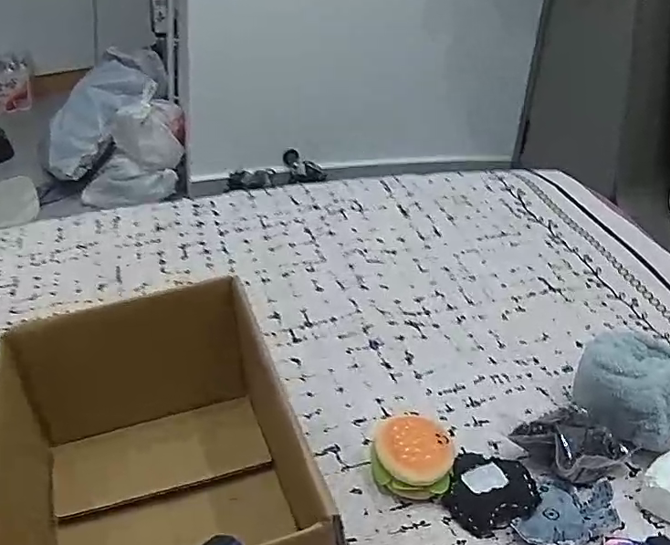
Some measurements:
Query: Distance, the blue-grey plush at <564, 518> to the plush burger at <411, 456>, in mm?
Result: about 98 mm
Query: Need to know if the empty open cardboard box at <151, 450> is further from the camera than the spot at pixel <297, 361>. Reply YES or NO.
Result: NO
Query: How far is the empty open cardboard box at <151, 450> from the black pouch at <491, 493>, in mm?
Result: about 211 mm
